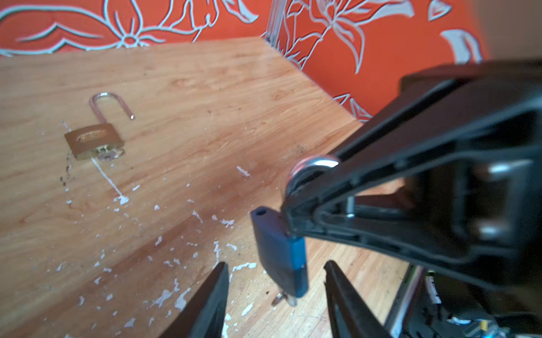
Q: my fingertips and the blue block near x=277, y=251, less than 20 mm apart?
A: Yes.
